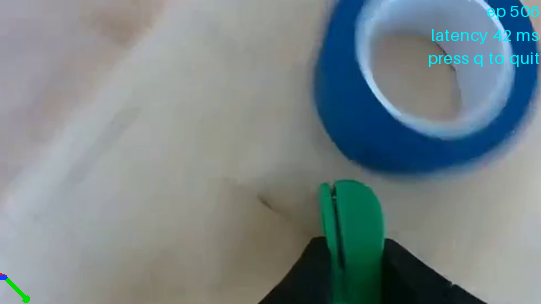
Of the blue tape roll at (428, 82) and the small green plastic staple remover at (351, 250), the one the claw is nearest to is the small green plastic staple remover.
